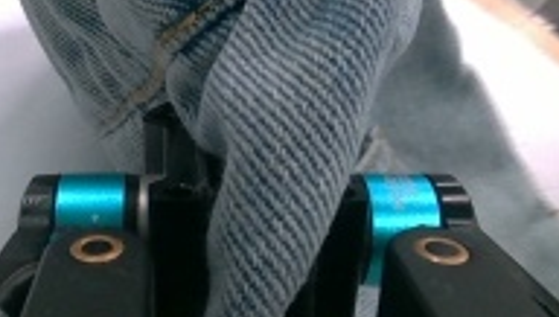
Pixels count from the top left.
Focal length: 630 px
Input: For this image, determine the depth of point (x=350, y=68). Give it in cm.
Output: 8.1 centimetres
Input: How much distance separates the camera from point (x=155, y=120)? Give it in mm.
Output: 97 millimetres
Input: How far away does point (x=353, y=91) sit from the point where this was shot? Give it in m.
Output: 0.081 metres
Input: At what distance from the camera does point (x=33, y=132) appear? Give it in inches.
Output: 6.6 inches
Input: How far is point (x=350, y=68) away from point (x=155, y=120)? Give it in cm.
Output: 3.3 centimetres
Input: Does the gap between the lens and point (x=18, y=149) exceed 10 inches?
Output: no
